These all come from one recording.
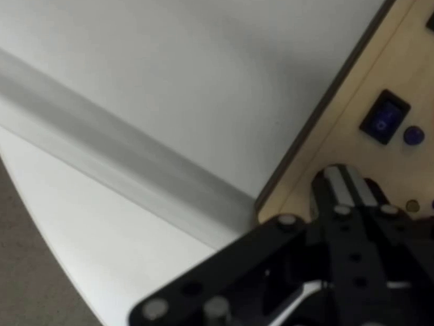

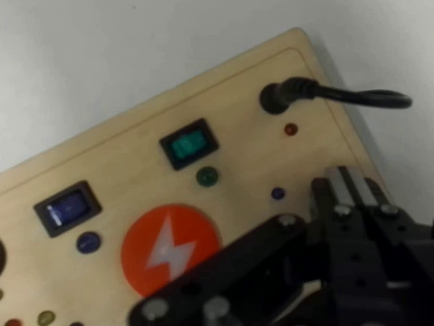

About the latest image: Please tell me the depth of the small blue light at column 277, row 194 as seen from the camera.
Looks like 16.6 cm.
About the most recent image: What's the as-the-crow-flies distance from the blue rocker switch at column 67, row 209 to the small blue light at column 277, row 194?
That's roughly 8.4 cm.
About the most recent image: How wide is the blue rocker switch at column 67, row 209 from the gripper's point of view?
I'd put it at 1.4 cm.
